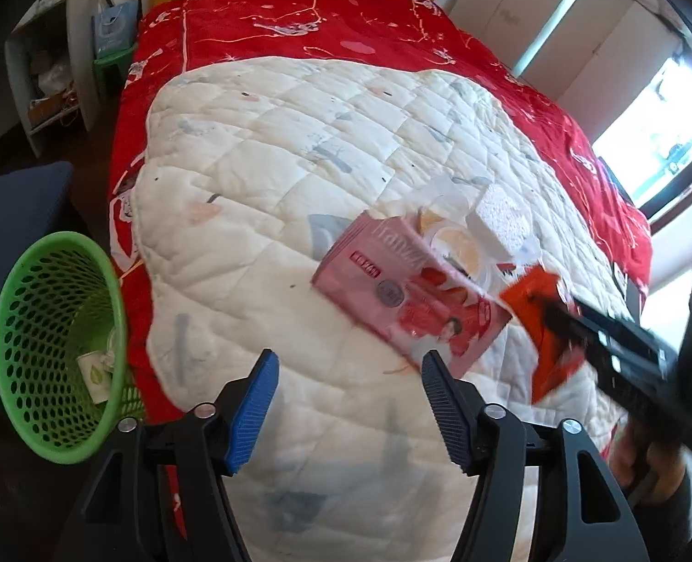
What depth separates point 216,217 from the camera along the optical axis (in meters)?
0.186

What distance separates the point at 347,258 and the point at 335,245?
0.014m

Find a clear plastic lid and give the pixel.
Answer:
[454,248]

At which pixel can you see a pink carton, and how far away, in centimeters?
[407, 299], 17.9 centimeters

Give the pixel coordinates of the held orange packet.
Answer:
(546, 321)

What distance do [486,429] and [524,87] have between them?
1510mm

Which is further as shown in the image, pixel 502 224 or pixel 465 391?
pixel 502 224

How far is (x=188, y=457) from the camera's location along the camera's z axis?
2.07 inches

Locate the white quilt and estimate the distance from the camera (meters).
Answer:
(266, 179), 0.212 meters

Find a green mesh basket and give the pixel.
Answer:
[55,334]

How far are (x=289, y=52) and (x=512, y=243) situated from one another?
1.630 ft

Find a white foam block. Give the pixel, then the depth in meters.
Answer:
[500,215], 0.219 meters

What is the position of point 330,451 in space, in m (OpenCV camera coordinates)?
(-0.009, 0.100, 0.145)

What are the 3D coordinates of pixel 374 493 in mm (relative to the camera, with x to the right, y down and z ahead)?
(17, 131, 138)

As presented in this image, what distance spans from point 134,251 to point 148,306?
69 millimetres

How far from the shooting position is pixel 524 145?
515 millimetres

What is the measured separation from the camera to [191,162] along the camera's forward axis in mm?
206

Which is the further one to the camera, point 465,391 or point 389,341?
point 389,341

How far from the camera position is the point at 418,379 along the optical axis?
178 mm

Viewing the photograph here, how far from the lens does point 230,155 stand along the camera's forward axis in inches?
8.58

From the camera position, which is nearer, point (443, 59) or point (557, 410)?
point (557, 410)

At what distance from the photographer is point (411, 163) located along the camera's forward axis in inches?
12.08

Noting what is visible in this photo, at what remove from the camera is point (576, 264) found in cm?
34.8
